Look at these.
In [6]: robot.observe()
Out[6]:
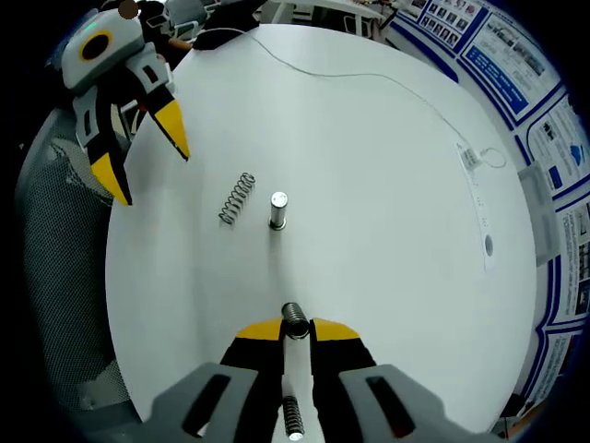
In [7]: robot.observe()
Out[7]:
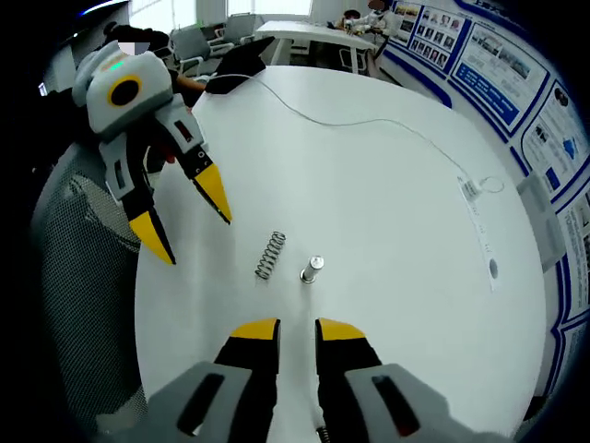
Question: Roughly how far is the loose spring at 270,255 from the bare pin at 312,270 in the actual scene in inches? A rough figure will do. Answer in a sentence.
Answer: distance from the loose spring at 270,255 to the bare pin at 312,270 is roughly 2 inches

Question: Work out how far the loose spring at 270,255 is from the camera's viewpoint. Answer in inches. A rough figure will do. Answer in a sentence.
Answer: The estimated depth of the loose spring at 270,255 from the camera is 8 inches.

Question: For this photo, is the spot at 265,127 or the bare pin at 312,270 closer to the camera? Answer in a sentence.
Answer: In this photo, of the spot at 265,127 and the bare pin at 312,270, the one closer to the camera is the bare pin at 312,270.

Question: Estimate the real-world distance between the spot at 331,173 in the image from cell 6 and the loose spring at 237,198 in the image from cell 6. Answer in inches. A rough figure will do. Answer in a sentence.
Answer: In the real scene, the spot at 331,173 in the image from cell 6 and the loose spring at 237,198 in the image from cell 6 are separated by 4 inches, point to point.

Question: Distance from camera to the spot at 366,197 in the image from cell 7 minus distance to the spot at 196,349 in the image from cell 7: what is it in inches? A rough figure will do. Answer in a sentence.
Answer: The range offset of the spot at 366,197 in the image from cell 7 beyond the spot at 196,349 in the image from cell 7 is 4 inches.

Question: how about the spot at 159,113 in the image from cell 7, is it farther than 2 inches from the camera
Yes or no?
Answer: Yes

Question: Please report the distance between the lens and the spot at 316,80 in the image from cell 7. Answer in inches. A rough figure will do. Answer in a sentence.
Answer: The distance from the camera to the spot at 316,80 in the image from cell 7 comes out to 17 inches.

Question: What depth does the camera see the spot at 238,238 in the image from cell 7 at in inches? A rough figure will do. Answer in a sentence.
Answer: In camera coordinates, the spot at 238,238 in the image from cell 7 has a depth of 8 inches.

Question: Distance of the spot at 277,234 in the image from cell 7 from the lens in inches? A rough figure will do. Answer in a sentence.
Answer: Seen from the camera, the spot at 277,234 in the image from cell 7 lies at a depth of 8 inches.

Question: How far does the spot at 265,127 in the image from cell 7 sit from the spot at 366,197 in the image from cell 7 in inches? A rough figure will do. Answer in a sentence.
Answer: A string stretched from the spot at 366,197 in the image from cell 7 to the spot at 265,127 in the image from cell 7 would measure 8 inches.

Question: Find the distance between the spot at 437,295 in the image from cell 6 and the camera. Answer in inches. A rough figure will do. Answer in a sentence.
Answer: The spot at 437,295 in the image from cell 6 appears at a camera distance of 8 inches.

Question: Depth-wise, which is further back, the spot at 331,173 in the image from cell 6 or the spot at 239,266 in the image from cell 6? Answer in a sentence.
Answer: Between the spot at 331,173 in the image from cell 6 and the spot at 239,266 in the image from cell 6, the one lying at greater depth is the spot at 331,173 in the image from cell 6.

